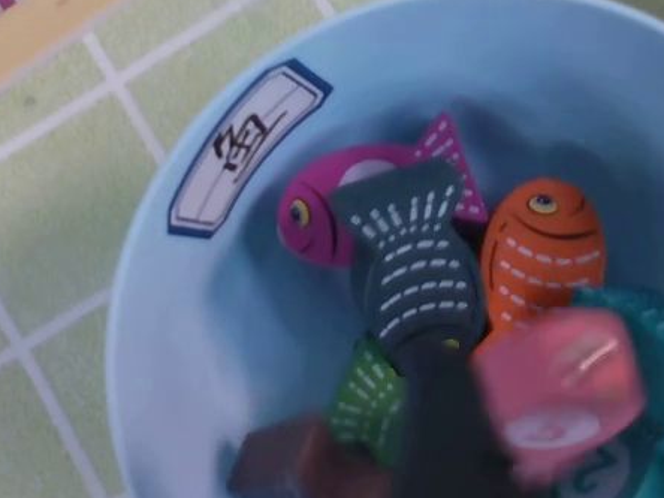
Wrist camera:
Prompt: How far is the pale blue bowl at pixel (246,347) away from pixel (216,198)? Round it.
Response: The distance from the pale blue bowl at pixel (246,347) to pixel (216,198) is 4 cm.

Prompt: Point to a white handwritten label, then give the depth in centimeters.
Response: (246,145), 17 cm

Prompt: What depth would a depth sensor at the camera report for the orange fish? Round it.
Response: Relative to the camera, the orange fish sits at a depth of 18 cm.

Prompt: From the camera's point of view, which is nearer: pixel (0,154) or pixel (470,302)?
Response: In the comparison between pixel (0,154) and pixel (470,302), the closer to the camera is pixel (470,302).

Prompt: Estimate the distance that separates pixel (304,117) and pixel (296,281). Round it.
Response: The distance from pixel (304,117) to pixel (296,281) is 4 cm.

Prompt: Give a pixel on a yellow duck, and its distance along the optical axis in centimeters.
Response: I don't see a yellow duck.

